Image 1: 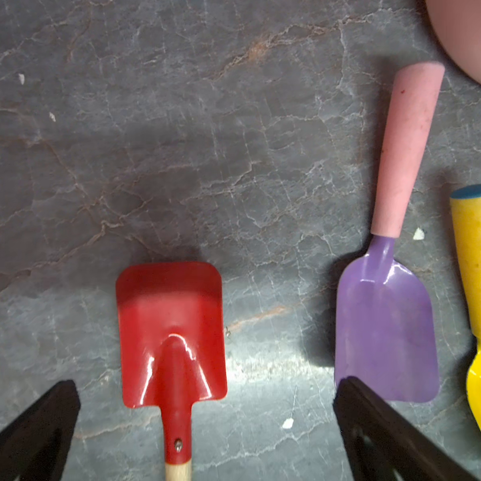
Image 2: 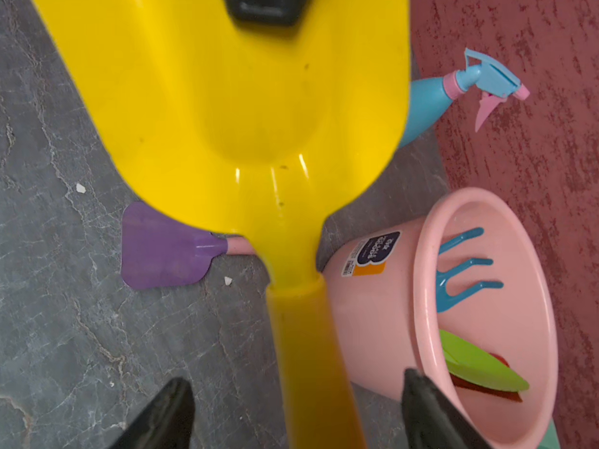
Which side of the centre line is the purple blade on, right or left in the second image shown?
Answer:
left
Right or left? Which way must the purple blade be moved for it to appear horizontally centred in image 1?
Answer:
left
